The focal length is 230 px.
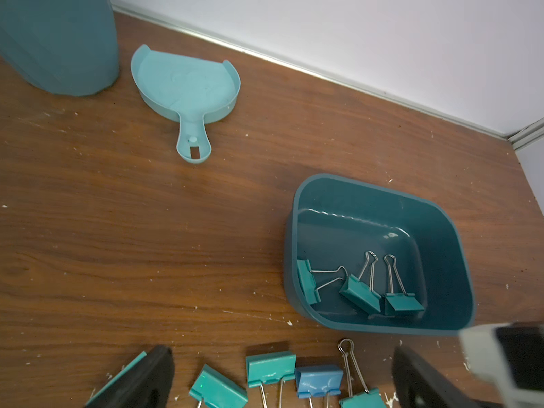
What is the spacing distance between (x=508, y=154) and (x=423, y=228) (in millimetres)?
483

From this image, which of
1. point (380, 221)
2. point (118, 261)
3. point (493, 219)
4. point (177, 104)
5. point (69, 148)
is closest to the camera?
point (118, 261)

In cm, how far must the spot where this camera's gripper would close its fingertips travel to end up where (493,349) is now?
14.0

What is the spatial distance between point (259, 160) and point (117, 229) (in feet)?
0.642

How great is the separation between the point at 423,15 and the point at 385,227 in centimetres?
34.0

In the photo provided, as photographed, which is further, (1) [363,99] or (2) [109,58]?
(1) [363,99]

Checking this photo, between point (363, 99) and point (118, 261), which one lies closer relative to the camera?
point (118, 261)

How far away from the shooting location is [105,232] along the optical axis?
25.2 cm

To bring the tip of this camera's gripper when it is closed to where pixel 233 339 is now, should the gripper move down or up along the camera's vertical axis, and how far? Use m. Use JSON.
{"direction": "down", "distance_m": 0.083}

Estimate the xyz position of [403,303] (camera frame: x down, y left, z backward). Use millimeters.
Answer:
(129, -182, -303)

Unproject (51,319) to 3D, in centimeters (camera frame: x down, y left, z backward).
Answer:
(9.9, 20.2, -21.1)

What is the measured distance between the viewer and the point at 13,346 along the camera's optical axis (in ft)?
0.645

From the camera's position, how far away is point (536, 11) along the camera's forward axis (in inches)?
15.19

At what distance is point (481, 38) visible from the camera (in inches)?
16.59

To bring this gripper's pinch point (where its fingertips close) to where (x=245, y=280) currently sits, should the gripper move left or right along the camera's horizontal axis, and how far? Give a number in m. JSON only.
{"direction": "left", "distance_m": 0.034}

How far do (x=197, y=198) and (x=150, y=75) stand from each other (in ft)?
0.602

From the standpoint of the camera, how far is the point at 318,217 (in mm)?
332

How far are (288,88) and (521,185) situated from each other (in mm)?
628

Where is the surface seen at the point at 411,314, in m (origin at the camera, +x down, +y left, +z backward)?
(0.144, -0.194, -0.304)

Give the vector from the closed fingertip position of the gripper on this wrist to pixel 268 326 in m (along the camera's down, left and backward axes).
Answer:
(0.077, 0.007, -0.166)

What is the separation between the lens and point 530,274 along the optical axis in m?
0.435

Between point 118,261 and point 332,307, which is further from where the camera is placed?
point 332,307

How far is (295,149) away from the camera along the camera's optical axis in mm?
376

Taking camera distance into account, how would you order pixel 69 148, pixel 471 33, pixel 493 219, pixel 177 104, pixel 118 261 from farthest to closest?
pixel 493 219
pixel 471 33
pixel 177 104
pixel 69 148
pixel 118 261

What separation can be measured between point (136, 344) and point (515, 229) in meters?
0.715

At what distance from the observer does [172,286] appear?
0.248m

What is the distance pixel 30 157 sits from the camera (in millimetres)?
261
